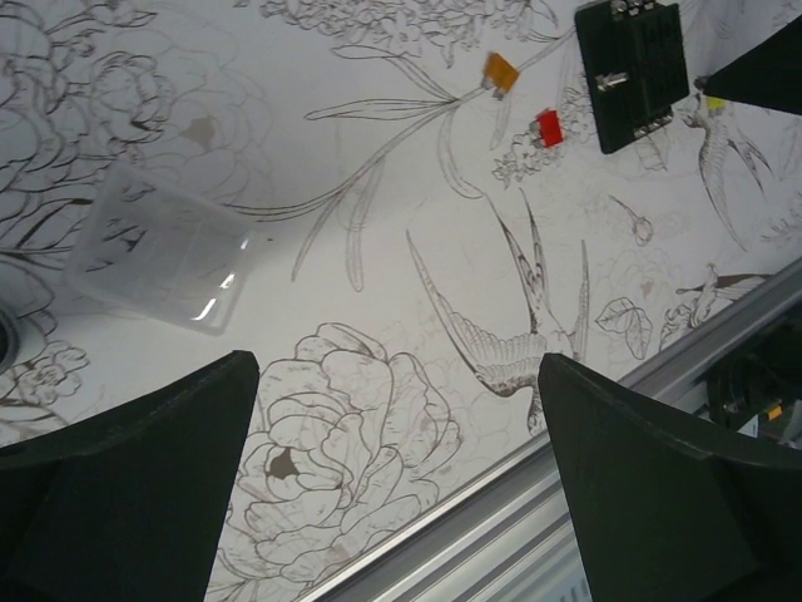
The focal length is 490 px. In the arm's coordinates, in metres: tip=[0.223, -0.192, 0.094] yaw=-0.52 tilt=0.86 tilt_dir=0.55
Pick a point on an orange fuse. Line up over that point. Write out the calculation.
Orange fuse: pixel (501, 74)
Where the gripper would land: (292, 316)
Error right in the image ≈ 0.117 m
Error up in the image ≈ 0.122 m
Image right, in the arm's axes = (cos(yaw), sin(yaw)) = (cos(-0.52), sin(-0.52)) = (0.868, -0.497)
Image up, in the arm's axes = (-sin(yaw), cos(yaw)) = (0.497, 0.868)
Move = error right × image right + error up × image up = 0.117 × (0.868, -0.497) + 0.122 × (0.497, 0.868) = (0.162, 0.048) m
Goal = tip + move = (0.223, -0.192) + (0.162, 0.048) = (0.385, -0.144) m
Distance to move = √(0.162² + 0.048²) = 0.169 m
Lined up to begin with (within 0.02 m)? 0.169 ≥ 0.02, so no
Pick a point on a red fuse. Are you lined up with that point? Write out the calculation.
Red fuse: pixel (548, 129)
Where the gripper would land: (292, 316)
Error right in the image ≈ 0.153 m
Error up in the image ≈ 0.097 m
Image right, in the arm's axes = (cos(yaw), sin(yaw)) = (cos(-0.52), sin(-0.52)) = (0.868, -0.497)
Image up, in the arm's axes = (-sin(yaw), cos(yaw)) = (0.497, 0.868)
Move = error right × image right + error up × image up = 0.153 × (0.868, -0.497) + 0.097 × (0.497, 0.868) = (0.181, 0.008) m
Goal = tip + move = (0.223, -0.192) + (0.181, 0.008) = (0.404, -0.184) m
Distance to move = √(0.181² + 0.008²) = 0.181 m
Lined up (within 0.02 m)? 0.181 ≥ 0.02, so no
